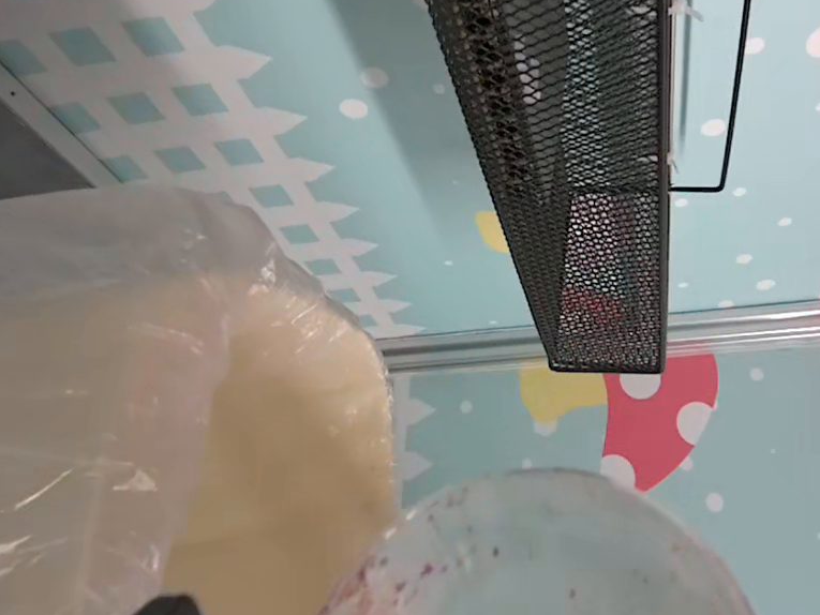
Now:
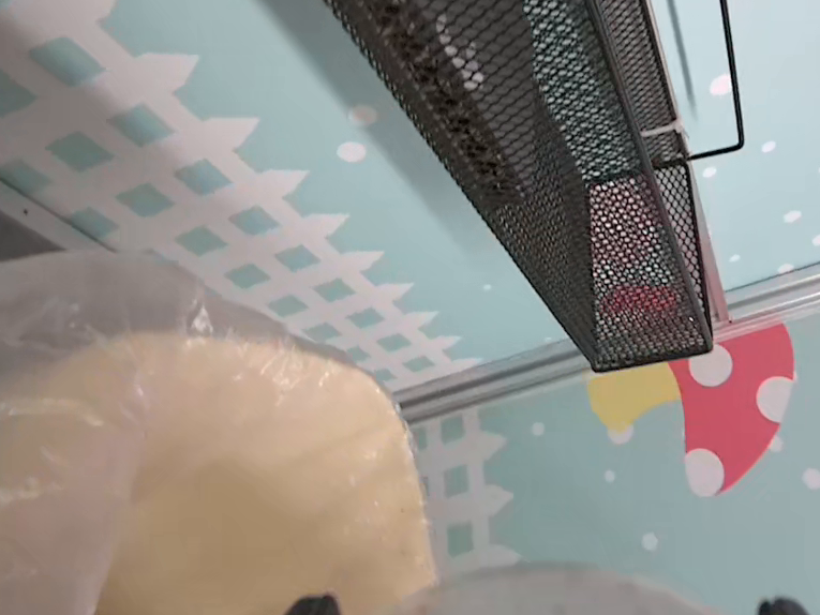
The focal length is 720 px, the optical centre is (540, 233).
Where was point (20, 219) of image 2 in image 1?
[7, 100]
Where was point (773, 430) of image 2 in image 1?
[686, 450]
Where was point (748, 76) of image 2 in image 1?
[741, 127]
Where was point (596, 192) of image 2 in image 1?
[579, 201]
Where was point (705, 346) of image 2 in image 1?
[657, 367]
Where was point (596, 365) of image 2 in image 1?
[553, 363]
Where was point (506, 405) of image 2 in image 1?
[438, 377]
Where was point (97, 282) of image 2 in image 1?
[201, 223]
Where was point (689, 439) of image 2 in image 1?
[608, 444]
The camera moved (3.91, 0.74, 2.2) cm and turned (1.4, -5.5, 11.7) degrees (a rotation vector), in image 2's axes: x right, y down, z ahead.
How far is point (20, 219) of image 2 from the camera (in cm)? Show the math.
Same point in image 1: (7, 100)
Lens distortion: small, but non-square pixels can throw off triangulation
Estimated depth ≈ 50.4 cm
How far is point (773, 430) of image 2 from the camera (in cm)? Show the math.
Same point in image 1: (686, 450)
Lens distortion: small, but non-square pixels can throw off triangulation
Estimated depth ≈ 74.7 cm
